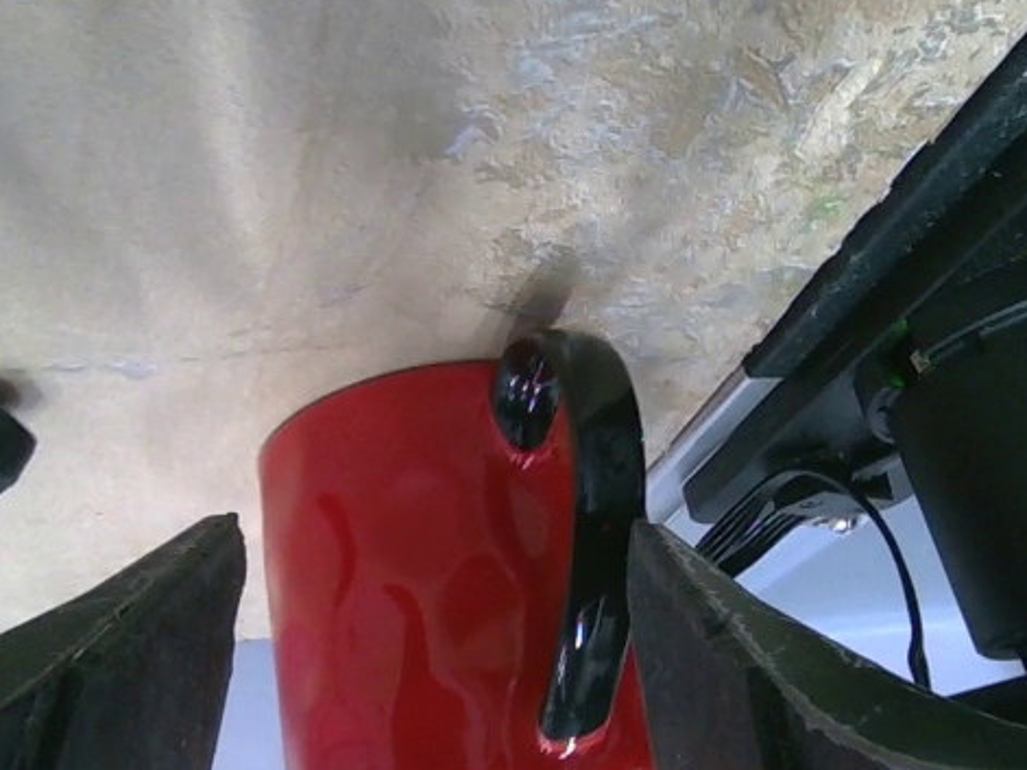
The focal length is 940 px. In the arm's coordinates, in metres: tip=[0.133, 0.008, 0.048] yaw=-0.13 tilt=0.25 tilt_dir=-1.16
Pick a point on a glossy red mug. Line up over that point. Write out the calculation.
Glossy red mug: at (419, 657)
Where the gripper would land: (409, 302)
Error right in the image ~ -0.006 m
Error up in the image ~ -0.026 m
Image right, in the arm's axes = (cos(yaw), sin(yaw)) = (cos(-0.13), sin(-0.13)) = (0.992, -0.130)
Image up, in the arm's axes = (-sin(yaw), cos(yaw)) = (0.130, 0.992)
Move = error right * image right + error up * image up = -0.006 * (0.992, -0.130) + (-0.026) * (0.130, 0.992) = (-0.009, -0.025) m
New position = tip + move = (0.133, 0.008) + (-0.009, -0.025) = (0.124, -0.017) m
Length of the move = sqrt((-0.009)**2 + (-0.025)**2) = 0.027 m
Already lined up (within 0.02 m)? 0.027 >= 0.02, so no
